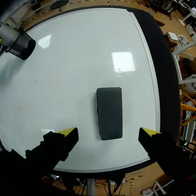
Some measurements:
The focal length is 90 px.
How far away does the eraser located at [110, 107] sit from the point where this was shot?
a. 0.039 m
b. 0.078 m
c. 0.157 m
c
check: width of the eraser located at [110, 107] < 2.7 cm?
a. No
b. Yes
a
